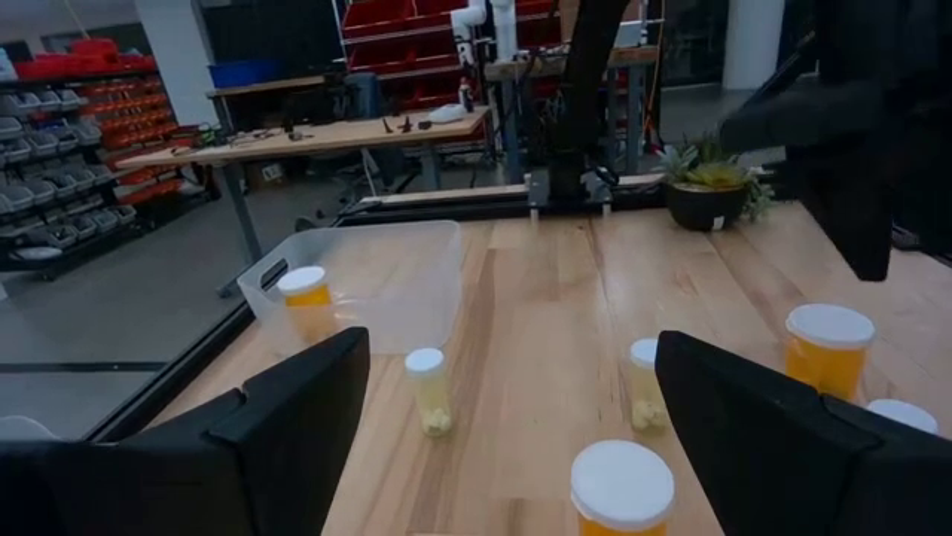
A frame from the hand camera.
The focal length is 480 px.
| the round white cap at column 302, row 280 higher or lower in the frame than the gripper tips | higher |
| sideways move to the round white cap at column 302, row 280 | 17.6 cm left |
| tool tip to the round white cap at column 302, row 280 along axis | 32.2 cm |
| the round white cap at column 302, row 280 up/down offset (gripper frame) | 10.5 cm down |
